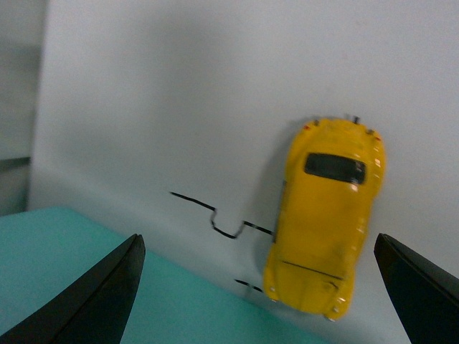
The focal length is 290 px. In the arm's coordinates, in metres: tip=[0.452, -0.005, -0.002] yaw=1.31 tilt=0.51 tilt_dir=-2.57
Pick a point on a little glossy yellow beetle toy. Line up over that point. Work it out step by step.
Little glossy yellow beetle toy: pixel (335, 163)
Going straight down, the gripper lands at: (279, 205)
Offset right in the image ≈ 0.024 m
Offset up in the image ≈ 0.023 m
Image right, in the arm's axes = (cos(yaw), sin(yaw)) = (cos(1.31), sin(1.31)) = (0.258, 0.966)
Image up, in the arm's axes = (-sin(yaw), cos(yaw)) = (-0.966, 0.258)
Move = offset right × image right + offset up × image up = 0.024 × (0.258, 0.966) + 0.023 × (-0.966, 0.258) = (-0.016, 0.029) m
New position = tip + move = (0.452, -0.005) + (-0.016, 0.029) = (0.436, 0.024) m
Length of the move = √((-0.016)² + 0.029²) = 0.033 m
Lined up to begin with (within 0.02 m)? 0.033 ≥ 0.02, so no
